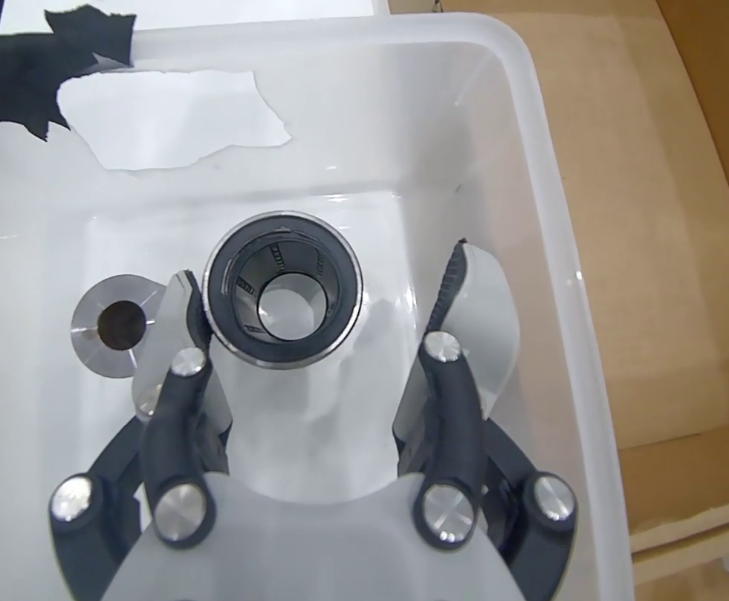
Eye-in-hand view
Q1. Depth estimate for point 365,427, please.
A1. Depth: 17.9 cm.

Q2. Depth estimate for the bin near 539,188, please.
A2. Depth: 9.8 cm.

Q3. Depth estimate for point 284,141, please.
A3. Depth: 13.9 cm.

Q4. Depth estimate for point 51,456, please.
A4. Depth: 15.7 cm.

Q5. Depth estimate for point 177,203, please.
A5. Depth: 17.5 cm.

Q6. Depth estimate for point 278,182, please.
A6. Depth: 17.3 cm.

